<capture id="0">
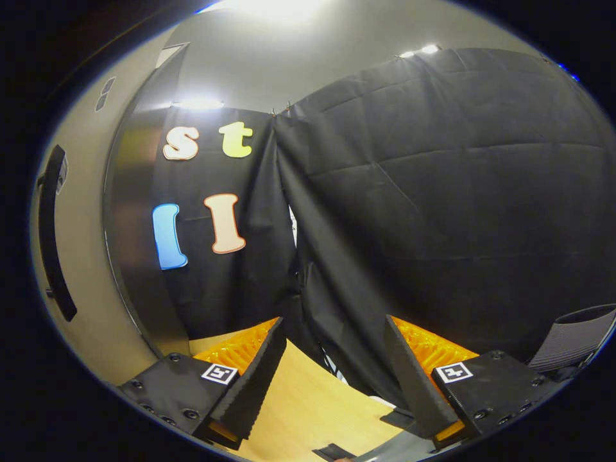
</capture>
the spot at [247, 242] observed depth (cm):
101
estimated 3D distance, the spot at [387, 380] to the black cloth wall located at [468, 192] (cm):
88
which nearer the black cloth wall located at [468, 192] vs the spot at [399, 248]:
black cloth wall located at [468, 192]
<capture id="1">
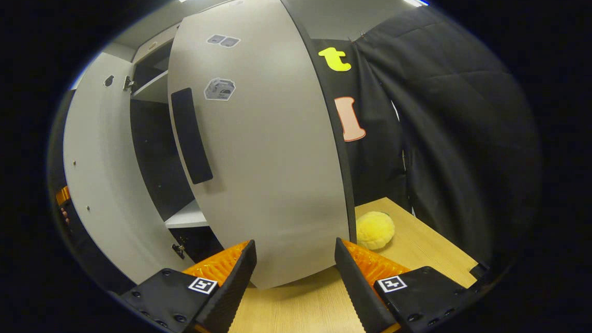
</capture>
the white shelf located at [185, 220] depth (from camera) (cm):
33
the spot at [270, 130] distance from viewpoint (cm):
23
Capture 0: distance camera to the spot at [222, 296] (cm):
87
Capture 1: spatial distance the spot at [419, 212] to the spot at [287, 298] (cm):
92
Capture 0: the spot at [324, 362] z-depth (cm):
98
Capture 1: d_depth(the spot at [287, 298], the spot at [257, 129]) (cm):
11
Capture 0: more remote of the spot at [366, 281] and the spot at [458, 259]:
spot at [366, 281]
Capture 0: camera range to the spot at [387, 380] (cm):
60
